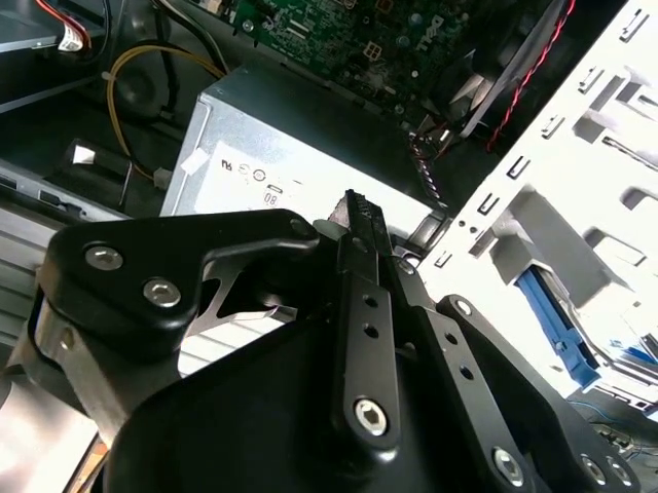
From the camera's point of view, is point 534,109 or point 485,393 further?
point 534,109

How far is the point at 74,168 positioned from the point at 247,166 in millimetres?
93

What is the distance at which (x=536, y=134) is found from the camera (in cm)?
17.8

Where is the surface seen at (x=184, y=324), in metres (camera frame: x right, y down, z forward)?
(-0.025, 0.014, 0.072)

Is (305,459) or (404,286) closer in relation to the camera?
(305,459)

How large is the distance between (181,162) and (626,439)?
2.366 metres

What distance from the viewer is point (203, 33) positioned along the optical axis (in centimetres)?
30.0

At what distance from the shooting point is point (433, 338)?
89 millimetres

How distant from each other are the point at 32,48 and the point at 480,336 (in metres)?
0.287

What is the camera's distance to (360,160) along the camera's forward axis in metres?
0.219

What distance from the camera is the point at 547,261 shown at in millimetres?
319

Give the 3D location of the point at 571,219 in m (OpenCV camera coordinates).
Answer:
(0.230, -0.023, 0.381)

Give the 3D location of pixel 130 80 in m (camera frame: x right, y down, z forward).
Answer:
(-0.161, -0.133, 0.328)

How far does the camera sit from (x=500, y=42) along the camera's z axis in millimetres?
198

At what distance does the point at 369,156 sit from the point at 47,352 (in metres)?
0.188

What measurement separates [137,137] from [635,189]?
43.7cm

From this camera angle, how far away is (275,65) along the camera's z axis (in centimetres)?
31.2

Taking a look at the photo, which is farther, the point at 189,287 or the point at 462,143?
the point at 462,143

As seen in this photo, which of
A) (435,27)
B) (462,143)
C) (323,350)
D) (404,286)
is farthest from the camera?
(435,27)

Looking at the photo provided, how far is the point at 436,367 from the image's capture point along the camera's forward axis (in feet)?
0.269

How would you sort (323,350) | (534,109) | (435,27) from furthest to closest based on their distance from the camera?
(435,27) > (534,109) > (323,350)

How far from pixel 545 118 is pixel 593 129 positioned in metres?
0.195

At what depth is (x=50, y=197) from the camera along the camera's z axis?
0.692 feet
